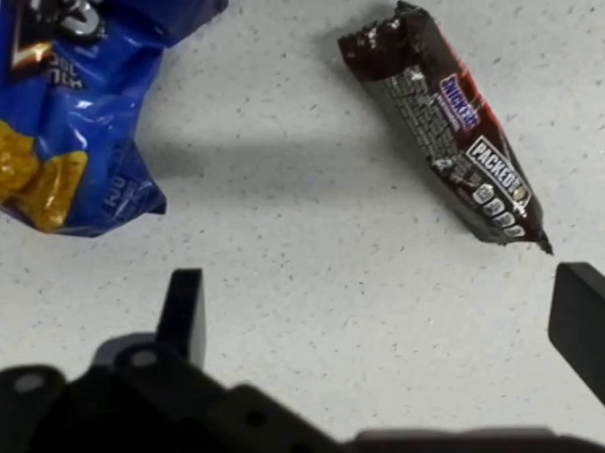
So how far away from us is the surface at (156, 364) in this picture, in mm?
The depth is 113 millimeters.
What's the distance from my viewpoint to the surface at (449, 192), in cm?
About 27.8 centimeters.
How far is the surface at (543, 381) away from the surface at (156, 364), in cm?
It's about 31.5 centimeters.
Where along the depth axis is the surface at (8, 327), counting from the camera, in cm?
It's roughly 33.8 centimeters from the lens.
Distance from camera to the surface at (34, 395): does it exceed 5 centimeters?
yes
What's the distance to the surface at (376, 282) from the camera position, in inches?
Close to 13.1 inches.
